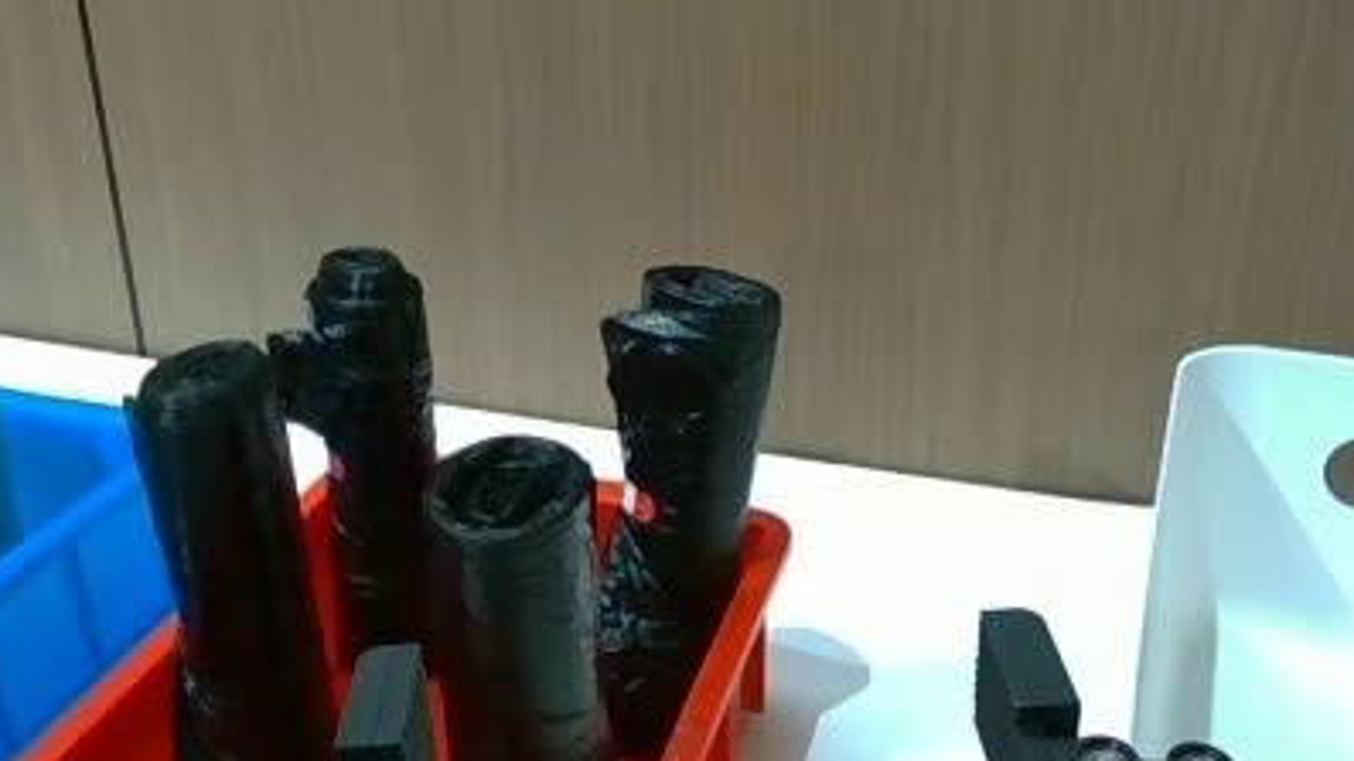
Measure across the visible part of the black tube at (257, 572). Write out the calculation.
Actual span ≈ 3.6 cm
Edge pixels: (175, 584), (304, 566)
Apparent span = √((304 − 175)² + (584 − 566)²) = 130 px
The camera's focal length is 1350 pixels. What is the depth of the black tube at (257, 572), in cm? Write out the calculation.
Distance from the camera = focal length × actual span ÷ apparent span = 1350 × 3.6 ÷ 130 = 37.4 cm
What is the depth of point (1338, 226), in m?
0.545
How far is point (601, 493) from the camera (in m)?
0.496
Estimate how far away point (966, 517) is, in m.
0.607
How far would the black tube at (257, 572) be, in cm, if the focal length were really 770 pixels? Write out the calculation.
Distance from the camera = focal length × actual span ÷ apparent span = 770 × 3.6 ÷ 130 = 21.3 cm
